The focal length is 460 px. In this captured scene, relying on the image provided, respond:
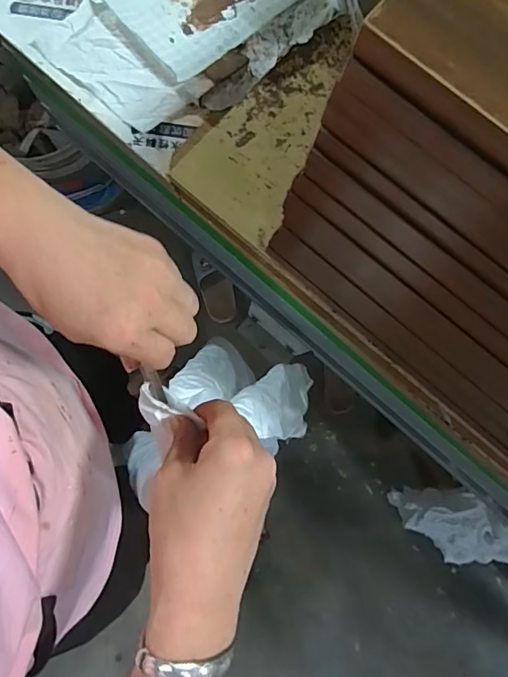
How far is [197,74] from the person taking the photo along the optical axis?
0.435 meters

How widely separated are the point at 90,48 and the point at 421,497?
39.29 inches

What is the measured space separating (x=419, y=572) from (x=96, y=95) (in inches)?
51.08

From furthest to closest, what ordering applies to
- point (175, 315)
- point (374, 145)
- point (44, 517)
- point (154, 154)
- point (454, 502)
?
point (454, 502) > point (154, 154) > point (44, 517) > point (175, 315) > point (374, 145)

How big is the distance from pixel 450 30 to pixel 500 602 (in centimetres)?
144.3

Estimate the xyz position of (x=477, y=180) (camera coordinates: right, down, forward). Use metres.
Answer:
(0.087, -0.064, 0.177)

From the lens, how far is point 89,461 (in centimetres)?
39.4

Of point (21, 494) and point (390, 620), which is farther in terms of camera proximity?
point (390, 620)

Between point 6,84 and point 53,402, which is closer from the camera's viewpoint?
point 53,402

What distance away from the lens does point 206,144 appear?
426mm

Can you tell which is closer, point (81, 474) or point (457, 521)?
point (81, 474)

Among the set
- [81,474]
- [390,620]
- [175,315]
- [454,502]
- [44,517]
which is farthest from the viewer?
[390,620]

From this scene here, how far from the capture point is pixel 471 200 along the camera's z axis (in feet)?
0.618

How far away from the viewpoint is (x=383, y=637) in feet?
4.070

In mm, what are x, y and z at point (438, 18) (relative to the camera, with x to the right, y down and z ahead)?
(67, -118, 157)

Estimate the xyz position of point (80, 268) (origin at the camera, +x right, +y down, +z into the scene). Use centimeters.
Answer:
(-9.9, -4.3, 25.5)

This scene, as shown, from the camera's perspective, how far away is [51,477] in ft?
1.127

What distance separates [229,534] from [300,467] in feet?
3.394

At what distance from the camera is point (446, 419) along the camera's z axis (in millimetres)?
432

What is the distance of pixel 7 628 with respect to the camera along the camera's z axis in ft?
0.848

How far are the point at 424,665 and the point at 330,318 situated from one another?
1242 millimetres

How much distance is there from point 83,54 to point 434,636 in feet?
4.698

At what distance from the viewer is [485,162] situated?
0.168 meters
